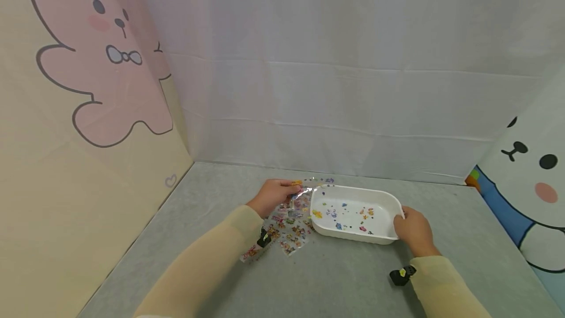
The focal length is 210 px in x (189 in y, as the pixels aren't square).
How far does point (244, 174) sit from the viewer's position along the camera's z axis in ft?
2.501

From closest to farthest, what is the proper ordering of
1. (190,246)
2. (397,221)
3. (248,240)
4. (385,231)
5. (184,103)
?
(190,246), (248,240), (397,221), (385,231), (184,103)

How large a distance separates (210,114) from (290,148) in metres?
0.283

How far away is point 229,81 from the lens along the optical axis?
58.1cm

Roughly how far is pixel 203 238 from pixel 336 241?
0.346 m

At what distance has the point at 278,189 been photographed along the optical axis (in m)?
0.504

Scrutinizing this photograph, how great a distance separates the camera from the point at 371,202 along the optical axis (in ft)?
2.131

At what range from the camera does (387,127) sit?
1.932 feet

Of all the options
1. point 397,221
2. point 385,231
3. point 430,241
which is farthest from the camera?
point 385,231

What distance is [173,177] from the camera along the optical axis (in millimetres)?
713

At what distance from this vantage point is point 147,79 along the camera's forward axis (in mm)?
561

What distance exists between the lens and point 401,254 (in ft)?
1.738

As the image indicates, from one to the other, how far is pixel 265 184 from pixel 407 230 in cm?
35.2

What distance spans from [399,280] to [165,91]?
2.759 feet

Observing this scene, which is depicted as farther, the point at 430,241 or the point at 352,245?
the point at 352,245

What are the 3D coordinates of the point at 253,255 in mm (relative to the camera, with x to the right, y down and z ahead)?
(-77, 273, 539)

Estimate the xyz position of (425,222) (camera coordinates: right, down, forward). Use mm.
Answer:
(336, 168, 500)

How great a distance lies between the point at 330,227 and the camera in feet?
1.937

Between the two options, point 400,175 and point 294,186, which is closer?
point 294,186

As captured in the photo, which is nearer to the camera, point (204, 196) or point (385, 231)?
point (385, 231)

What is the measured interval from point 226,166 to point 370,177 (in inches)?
20.86

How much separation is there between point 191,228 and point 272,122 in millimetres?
415

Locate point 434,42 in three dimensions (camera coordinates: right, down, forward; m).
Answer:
(0.328, -0.281, 0.458)
